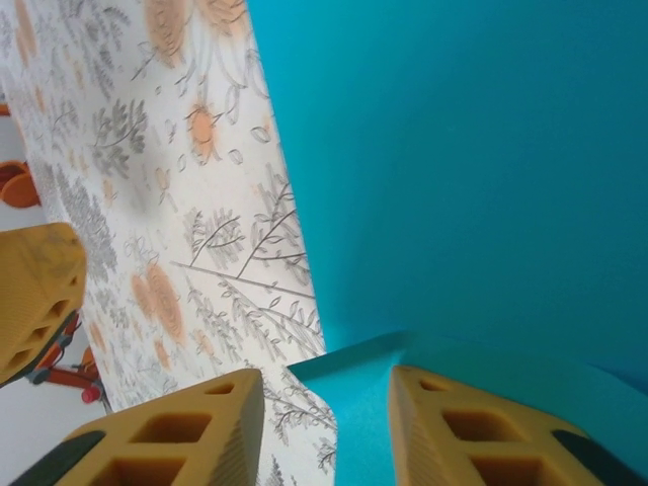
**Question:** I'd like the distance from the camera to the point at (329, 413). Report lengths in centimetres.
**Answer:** roughly 12.2 centimetres

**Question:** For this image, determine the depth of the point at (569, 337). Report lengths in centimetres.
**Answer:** roughly 6.1 centimetres

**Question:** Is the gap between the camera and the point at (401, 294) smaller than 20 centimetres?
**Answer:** yep

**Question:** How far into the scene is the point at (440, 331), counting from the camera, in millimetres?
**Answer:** roughly 80 millimetres

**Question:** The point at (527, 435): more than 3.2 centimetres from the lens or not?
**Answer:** yep

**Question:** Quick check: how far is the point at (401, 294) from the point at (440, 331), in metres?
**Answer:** roughly 0.011 metres

